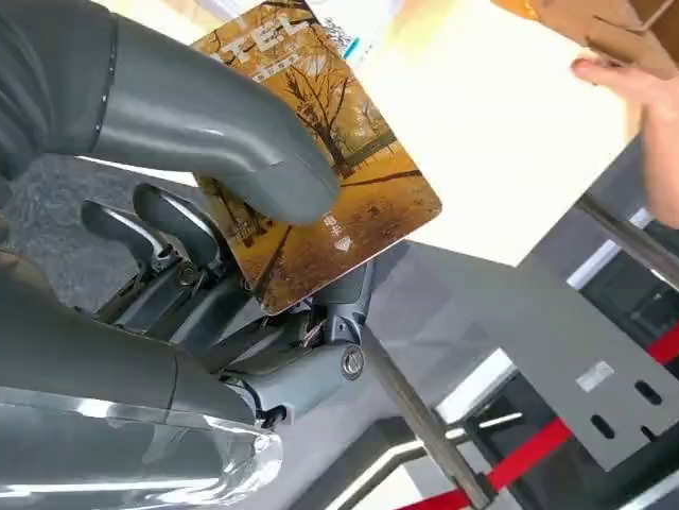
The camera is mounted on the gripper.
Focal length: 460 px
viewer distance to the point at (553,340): 101 cm
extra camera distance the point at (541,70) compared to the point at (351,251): 25 cm
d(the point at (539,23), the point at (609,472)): 85 cm
